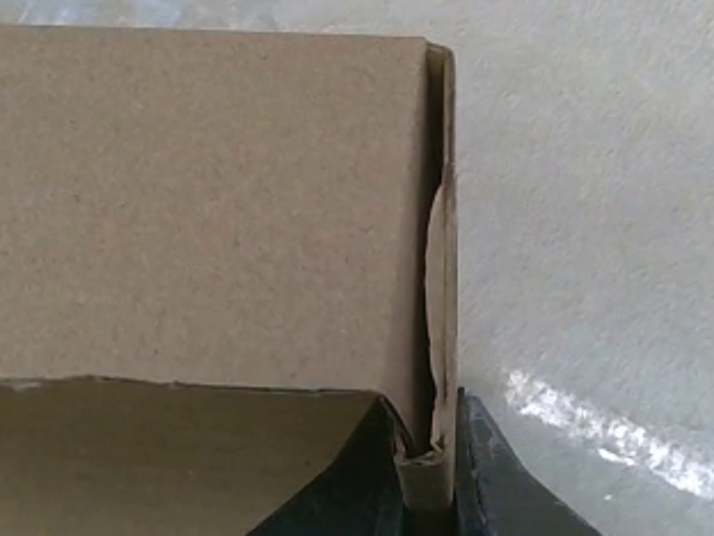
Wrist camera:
Quick one: depth of pixel (127, 324) (centimetres)? A rough figure will do.
Approximately 9 centimeters

Which of pixel (127, 138) or pixel (500, 97) is the shorter distance from the camera?
Pixel (127, 138)

Given pixel (172, 456) and pixel (56, 90), return the one closer to the camera.
Pixel (56, 90)

When you look at this picture and think about how far things are from the camera, which would you say is nearer, pixel (223, 530) or pixel (353, 532)?
Pixel (353, 532)

How far apart, point to point, are pixel (127, 138) and pixel (500, 97) (centimetres)? A rough figure will do.
Approximately 12 centimeters

What distance is there between pixel (127, 324) and pixel (223, 530) (centimetres)? A rough figure will do.
Approximately 10 centimeters

